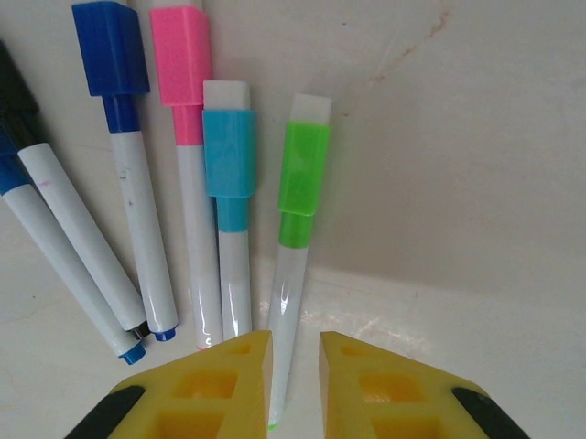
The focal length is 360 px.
In a swap of the blue cap near (110, 46) and the green-capped pen near (286, 310), is the blue cap near (110, 46)'s trip across the image toward the left or right? right
Is the gripper's horizontal pixel coordinate smaller or larger than the blue cap near (110, 46)'s, when x is measured from the right edge of the camera image? smaller
Reading the photo as a north-up map, which of the green-capped pen near (286, 310) or the blue cap near (110, 46) would you reach first when walking in from its southern edge? the green-capped pen
